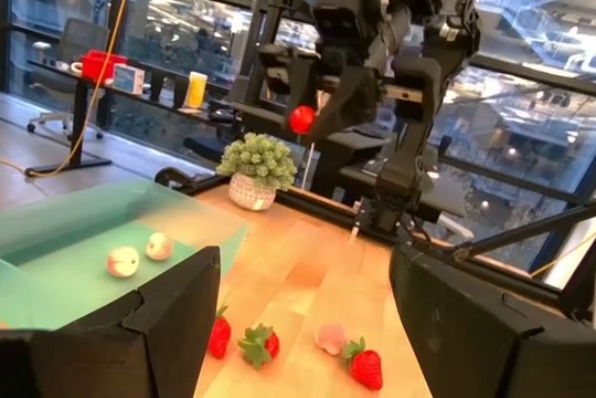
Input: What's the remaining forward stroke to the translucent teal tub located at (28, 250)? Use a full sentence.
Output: Ignoring sideways offset, the translucent teal tub located at (28, 250) is ahead of the fingertips along the tool axis by 23.8 cm.
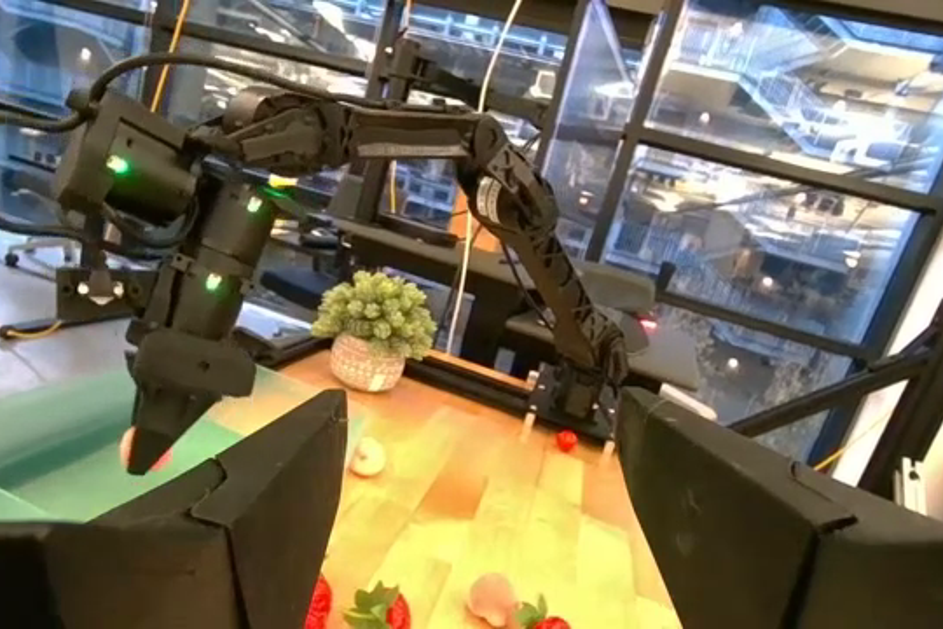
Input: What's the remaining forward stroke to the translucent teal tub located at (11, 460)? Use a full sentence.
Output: Ignoring sideways offset, the translucent teal tub located at (11, 460) is ahead of the fingertips along the tool axis by 22.0 cm.
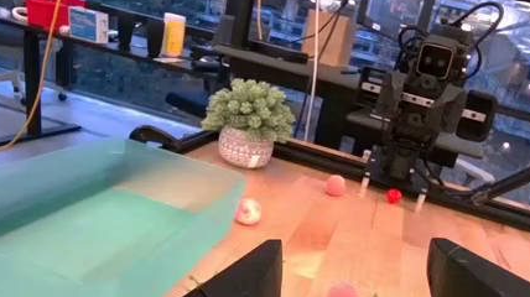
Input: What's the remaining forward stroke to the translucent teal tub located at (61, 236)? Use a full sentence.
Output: Ignoring sideways offset, the translucent teal tub located at (61, 236) is ahead of the fingertips along the tool axis by 25.5 cm.
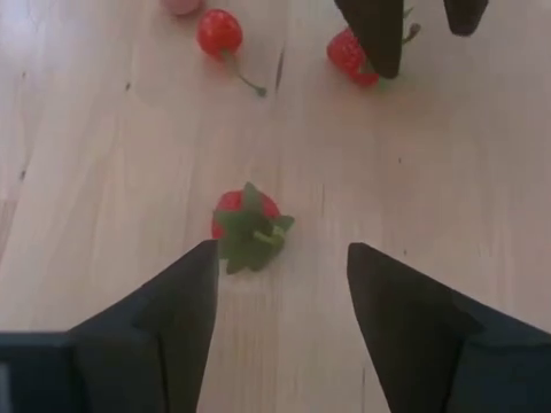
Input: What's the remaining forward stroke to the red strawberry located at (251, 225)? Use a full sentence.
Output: Ignoring sideways offset, the red strawberry located at (251, 225) is ahead of the fingertips along the tool axis by 4.5 cm.
